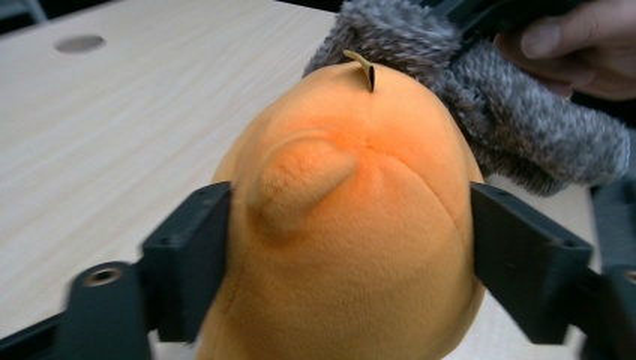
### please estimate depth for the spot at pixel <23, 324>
6.1 in.

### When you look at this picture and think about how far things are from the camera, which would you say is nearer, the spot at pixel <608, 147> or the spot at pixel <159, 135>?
The spot at pixel <608, 147>.

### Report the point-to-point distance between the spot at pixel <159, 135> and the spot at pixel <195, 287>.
8.8 in.

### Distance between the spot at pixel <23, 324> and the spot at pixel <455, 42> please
9.2 in.

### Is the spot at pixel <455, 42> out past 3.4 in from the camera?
Yes.

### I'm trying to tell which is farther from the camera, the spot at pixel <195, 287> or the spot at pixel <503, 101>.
The spot at pixel <503, 101>.

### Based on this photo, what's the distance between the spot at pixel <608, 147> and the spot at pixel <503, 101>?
1.6 in.

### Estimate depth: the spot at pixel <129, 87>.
12.1 in.

